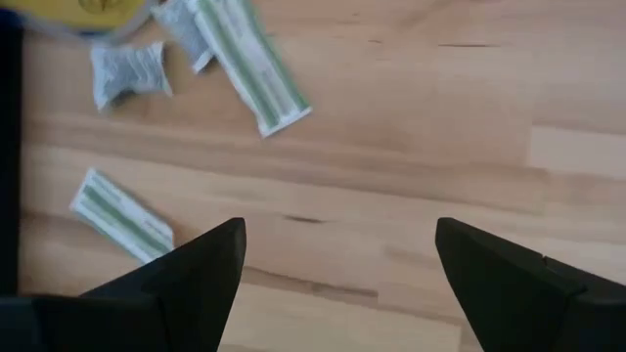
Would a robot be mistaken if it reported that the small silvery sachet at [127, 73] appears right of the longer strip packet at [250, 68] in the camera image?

yes

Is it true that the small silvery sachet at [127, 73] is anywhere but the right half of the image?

yes

